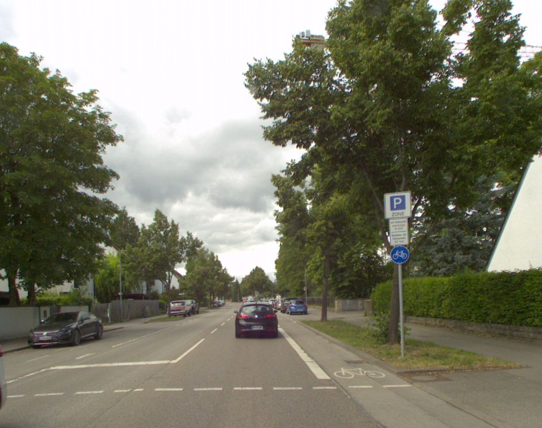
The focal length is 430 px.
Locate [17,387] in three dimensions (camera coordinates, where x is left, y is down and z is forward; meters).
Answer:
(3.30, 2.18, 5.03)

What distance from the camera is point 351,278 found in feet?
130

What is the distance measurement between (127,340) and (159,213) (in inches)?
970

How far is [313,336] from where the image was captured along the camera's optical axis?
55.4 ft

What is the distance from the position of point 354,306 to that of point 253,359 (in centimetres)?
3030

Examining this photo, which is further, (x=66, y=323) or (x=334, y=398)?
(x=66, y=323)

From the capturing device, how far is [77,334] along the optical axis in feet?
54.4

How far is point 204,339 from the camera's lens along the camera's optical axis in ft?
52.0

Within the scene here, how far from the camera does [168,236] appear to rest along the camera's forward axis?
136 ft

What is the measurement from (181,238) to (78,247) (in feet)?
69.8

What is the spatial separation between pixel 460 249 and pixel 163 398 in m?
28.7

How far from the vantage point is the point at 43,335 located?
50.3 feet

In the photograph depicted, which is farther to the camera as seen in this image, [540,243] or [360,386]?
[540,243]

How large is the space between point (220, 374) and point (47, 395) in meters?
3.19

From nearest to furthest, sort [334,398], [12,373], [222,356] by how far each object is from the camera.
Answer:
[12,373] → [334,398] → [222,356]

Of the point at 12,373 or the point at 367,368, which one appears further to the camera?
the point at 367,368

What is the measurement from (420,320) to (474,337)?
6007mm

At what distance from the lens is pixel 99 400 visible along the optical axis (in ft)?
19.8

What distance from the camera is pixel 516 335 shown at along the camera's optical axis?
1240 centimetres

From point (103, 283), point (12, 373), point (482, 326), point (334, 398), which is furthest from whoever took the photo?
point (103, 283)

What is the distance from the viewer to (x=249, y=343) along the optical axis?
14.0 m

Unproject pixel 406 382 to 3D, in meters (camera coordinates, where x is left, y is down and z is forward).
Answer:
(-2.38, 2.92, 7.26)

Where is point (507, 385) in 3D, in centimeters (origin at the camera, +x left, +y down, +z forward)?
(-376, 269, 665)
